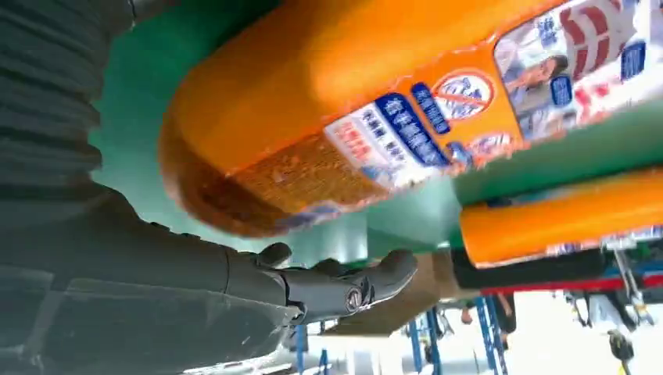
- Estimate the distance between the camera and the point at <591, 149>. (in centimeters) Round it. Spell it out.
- twenty-nine centimetres
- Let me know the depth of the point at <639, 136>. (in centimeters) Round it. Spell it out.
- twenty-seven centimetres
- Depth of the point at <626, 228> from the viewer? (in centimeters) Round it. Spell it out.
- thirty-three centimetres
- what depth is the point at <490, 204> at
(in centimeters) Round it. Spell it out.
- forty centimetres
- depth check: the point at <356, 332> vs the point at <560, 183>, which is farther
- the point at <356, 332>
